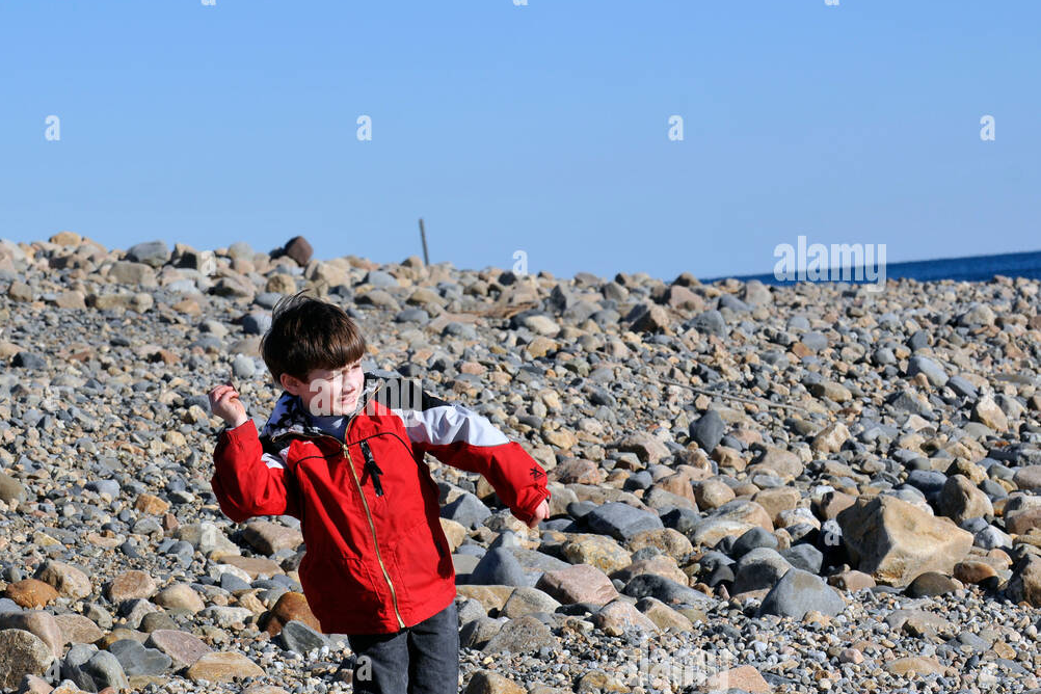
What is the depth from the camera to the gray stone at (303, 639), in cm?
543.0
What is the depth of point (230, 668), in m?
5.090
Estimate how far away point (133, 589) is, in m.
6.242
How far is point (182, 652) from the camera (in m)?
5.395
